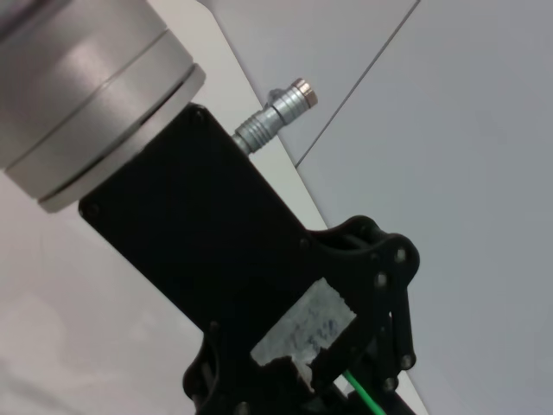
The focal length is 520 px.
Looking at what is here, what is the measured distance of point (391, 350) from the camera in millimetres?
156

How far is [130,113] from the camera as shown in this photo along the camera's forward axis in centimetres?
10.5

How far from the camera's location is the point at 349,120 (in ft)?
1.67

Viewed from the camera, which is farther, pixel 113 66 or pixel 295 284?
pixel 295 284

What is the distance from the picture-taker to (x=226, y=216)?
0.421ft

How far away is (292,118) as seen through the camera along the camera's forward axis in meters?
0.14

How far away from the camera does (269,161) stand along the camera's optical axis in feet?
1.80

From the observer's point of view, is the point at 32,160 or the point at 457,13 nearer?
the point at 32,160

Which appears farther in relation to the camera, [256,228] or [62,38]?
[256,228]

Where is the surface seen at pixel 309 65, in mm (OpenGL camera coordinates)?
(29, 151, -551)

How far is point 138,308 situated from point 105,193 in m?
0.21

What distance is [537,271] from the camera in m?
0.37

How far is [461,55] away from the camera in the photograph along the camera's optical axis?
1.346 ft

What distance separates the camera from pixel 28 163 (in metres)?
0.11

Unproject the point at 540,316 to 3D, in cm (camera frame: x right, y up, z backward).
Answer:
(17.9, -7.5, -36.6)

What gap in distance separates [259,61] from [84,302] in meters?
0.41

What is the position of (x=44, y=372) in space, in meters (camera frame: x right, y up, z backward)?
(-0.119, -0.082, -0.265)

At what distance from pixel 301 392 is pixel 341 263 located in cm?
3.9

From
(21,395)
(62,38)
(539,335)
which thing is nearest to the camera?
(62,38)

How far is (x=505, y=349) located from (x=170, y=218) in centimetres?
34.0

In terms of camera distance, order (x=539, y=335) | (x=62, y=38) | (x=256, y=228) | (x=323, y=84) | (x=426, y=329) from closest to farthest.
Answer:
(x=62, y=38)
(x=256, y=228)
(x=539, y=335)
(x=426, y=329)
(x=323, y=84)

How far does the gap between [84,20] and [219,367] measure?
9.0 cm

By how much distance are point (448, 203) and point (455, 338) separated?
10.7cm
